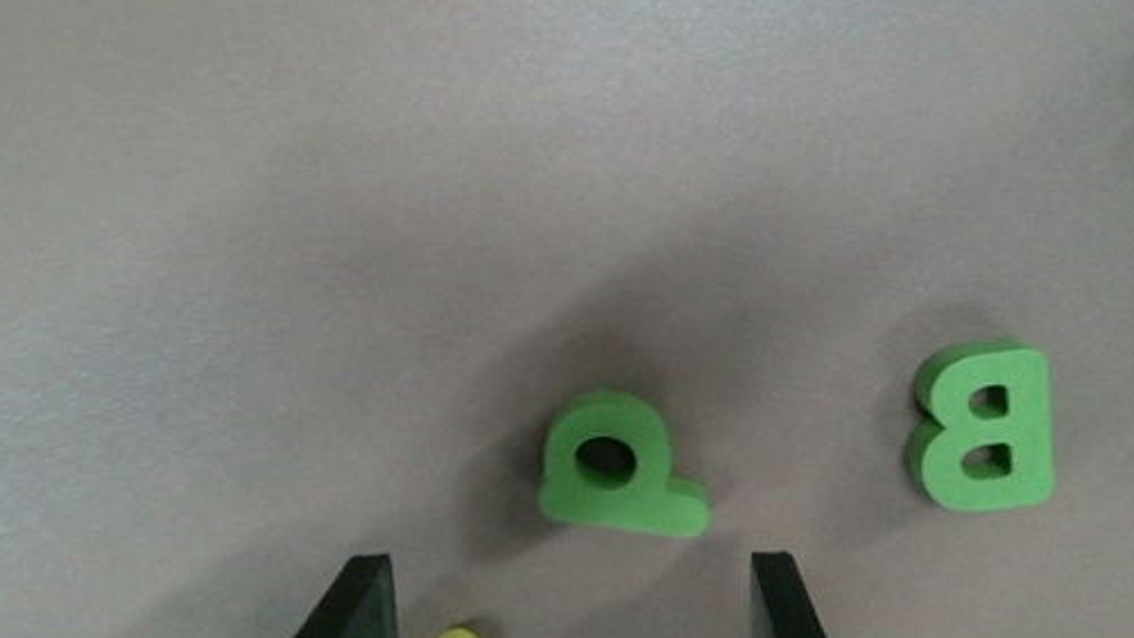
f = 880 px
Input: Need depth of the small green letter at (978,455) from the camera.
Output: 0.169 m, roughly.
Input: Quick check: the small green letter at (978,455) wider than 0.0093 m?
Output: yes
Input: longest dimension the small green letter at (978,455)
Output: It measures roughly 0.032 m.
